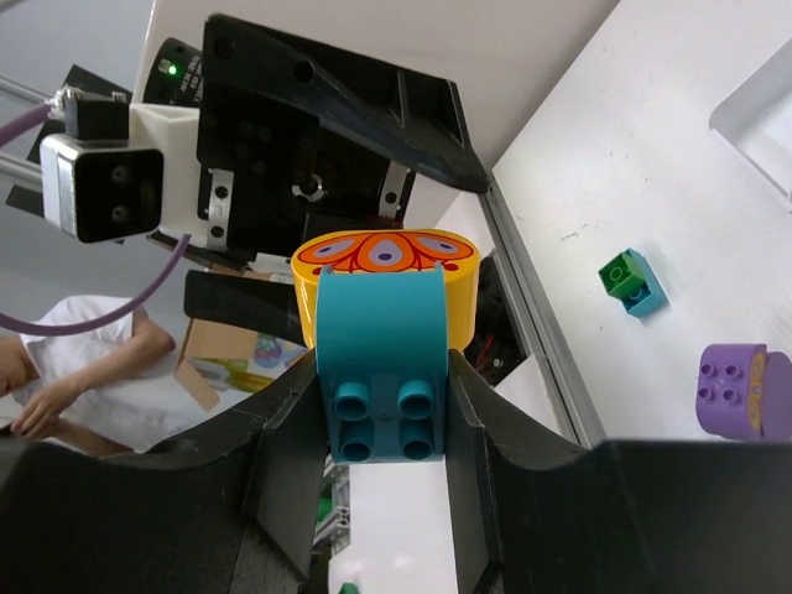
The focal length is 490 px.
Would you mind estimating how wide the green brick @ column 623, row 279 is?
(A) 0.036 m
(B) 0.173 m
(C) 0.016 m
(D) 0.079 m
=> (A) 0.036 m
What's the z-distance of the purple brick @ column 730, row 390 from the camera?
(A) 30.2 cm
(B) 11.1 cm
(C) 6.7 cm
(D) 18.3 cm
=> (A) 30.2 cm
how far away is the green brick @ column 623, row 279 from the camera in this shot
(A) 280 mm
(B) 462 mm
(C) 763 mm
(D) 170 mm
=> (B) 462 mm
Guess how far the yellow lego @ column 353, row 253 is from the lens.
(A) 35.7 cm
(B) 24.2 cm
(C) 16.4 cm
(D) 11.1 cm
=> (C) 16.4 cm
